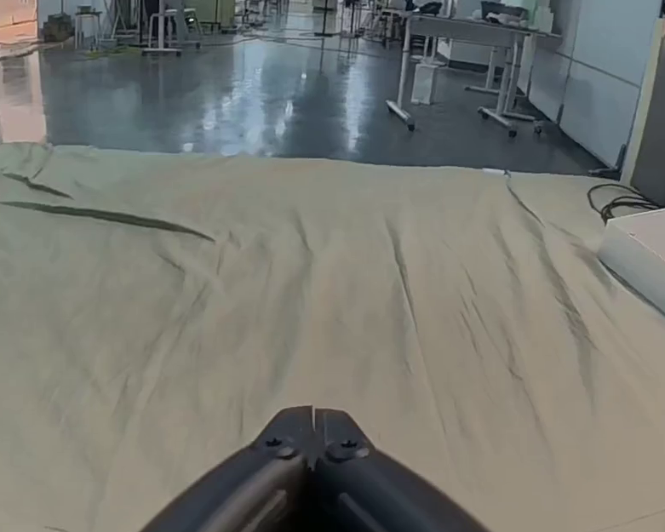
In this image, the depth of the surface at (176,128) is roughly 276.2 cm.
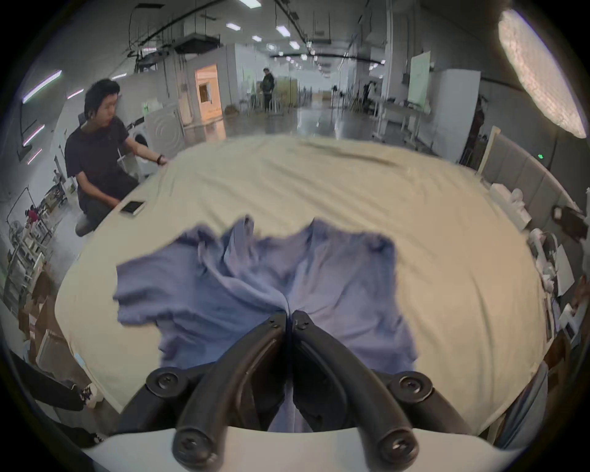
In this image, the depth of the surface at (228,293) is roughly 22.3 cm.
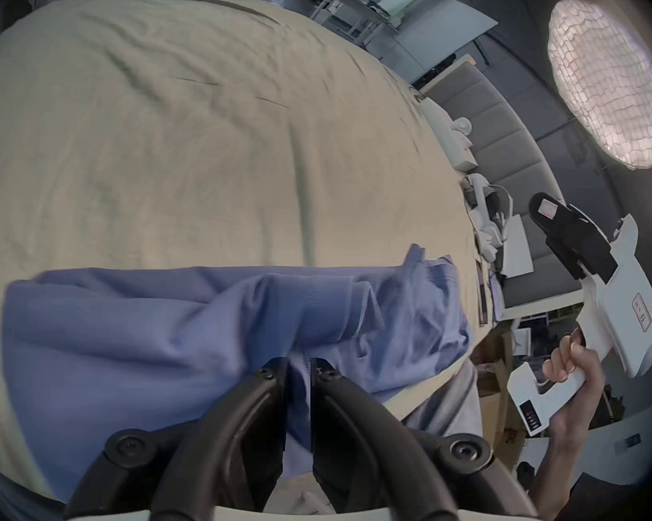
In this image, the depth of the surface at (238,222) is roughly 15.7 cm.
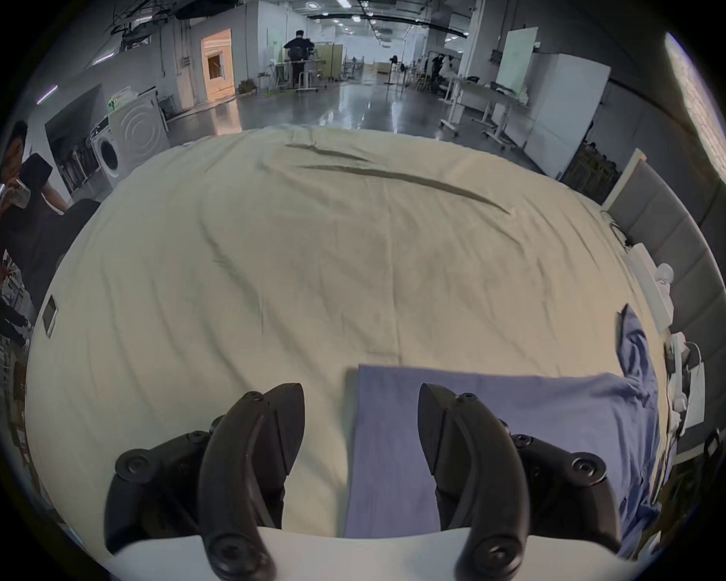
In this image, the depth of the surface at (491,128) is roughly 273.4 cm.
